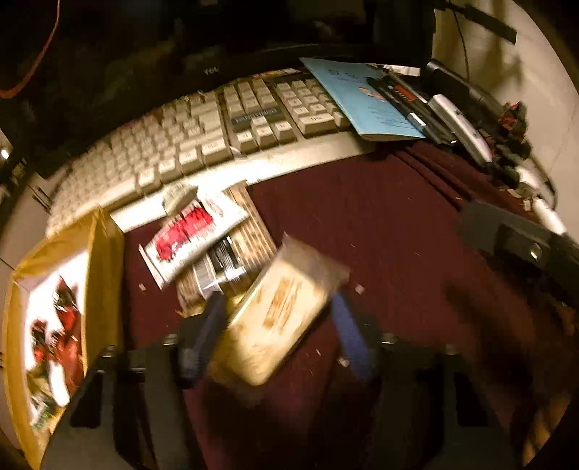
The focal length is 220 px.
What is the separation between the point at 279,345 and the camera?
0.099 metres

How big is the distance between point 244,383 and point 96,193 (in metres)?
0.253

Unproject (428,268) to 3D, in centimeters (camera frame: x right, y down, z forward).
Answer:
(10.1, 2.0, 12.6)

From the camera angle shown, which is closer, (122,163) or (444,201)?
(444,201)

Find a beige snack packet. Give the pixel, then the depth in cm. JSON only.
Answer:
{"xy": [279, 315], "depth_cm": 10.5}

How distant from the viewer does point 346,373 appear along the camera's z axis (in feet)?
0.336

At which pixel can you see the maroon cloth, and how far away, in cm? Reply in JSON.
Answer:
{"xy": [380, 224], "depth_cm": 15.0}

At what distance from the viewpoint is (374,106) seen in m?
0.189

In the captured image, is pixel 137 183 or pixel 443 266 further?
pixel 137 183

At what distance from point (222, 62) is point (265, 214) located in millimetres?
223

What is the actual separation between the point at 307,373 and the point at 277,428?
3.8 cm

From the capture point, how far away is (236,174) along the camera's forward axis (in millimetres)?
196

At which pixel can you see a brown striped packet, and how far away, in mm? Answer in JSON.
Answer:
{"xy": [253, 231], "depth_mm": 137}

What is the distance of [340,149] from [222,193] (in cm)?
12.2

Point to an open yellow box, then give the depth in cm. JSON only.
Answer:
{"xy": [101, 275], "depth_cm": 12.7}

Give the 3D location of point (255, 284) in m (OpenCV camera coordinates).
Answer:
(-0.013, 0.024, 0.113)

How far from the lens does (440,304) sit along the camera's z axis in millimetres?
111

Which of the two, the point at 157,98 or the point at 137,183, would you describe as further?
the point at 157,98

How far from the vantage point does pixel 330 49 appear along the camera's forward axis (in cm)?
22.3

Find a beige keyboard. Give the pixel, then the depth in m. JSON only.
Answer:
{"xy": [203, 141], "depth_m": 0.196}

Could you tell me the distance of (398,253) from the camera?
13.6 centimetres

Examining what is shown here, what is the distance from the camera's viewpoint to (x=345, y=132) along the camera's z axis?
0.207 m

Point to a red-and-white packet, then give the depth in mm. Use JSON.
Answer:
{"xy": [188, 235], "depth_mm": 131}
